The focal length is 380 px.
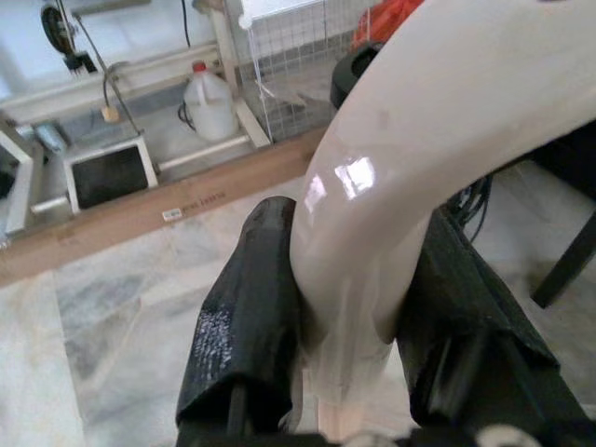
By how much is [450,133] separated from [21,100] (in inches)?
52.09

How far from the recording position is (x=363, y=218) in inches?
2.62

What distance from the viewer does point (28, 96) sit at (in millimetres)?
1060

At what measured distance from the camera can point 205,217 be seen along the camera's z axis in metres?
1.015

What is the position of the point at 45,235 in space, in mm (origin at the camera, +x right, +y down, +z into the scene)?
(-628, 45, 925)

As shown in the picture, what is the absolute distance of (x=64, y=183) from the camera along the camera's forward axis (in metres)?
1.166

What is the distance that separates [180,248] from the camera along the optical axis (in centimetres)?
95.8

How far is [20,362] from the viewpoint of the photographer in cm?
81.4

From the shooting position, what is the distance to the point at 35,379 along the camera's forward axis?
0.787 meters

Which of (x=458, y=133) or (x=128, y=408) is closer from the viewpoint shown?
(x=458, y=133)

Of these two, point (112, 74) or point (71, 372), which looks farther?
point (112, 74)

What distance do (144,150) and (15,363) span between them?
1.977ft

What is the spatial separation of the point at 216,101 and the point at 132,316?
2.100 feet

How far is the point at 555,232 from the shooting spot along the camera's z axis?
0.877m

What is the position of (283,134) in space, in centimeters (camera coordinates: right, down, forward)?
(-4.8, -24.9, 113.8)

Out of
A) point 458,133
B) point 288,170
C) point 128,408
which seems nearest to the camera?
point 458,133

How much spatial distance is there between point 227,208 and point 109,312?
38.1 centimetres

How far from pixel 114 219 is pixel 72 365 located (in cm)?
34.6

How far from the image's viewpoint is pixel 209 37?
1192 mm

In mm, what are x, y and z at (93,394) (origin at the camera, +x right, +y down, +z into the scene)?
(-415, 358, 754)

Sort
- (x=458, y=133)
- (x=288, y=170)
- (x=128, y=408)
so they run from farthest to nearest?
(x=288, y=170)
(x=128, y=408)
(x=458, y=133)

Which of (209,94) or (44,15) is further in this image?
(209,94)

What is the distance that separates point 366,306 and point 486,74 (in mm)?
43
